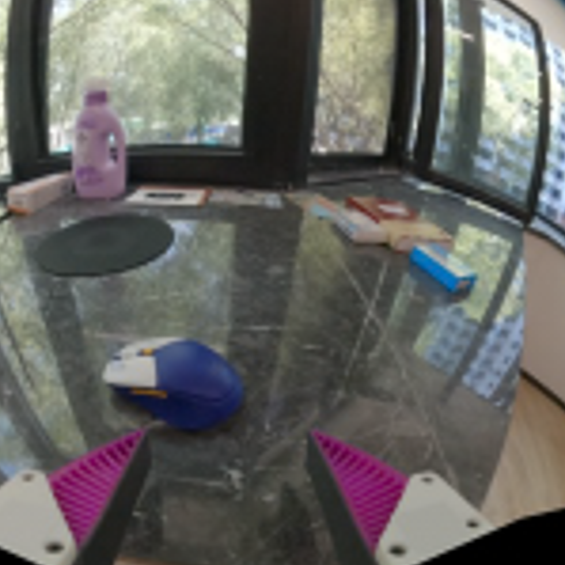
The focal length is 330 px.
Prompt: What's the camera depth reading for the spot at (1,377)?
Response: about 207mm

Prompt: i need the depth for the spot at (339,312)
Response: about 371mm

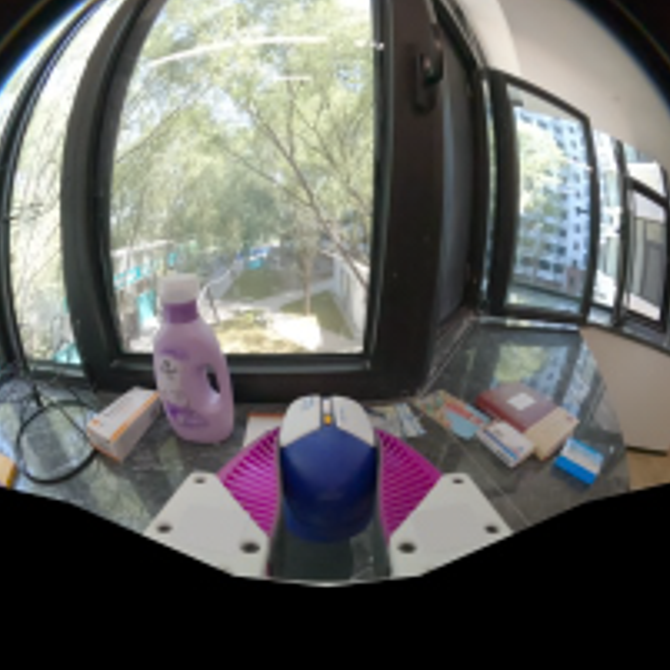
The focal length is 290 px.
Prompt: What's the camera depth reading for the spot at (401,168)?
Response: about 387mm

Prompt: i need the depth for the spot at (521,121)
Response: about 750mm

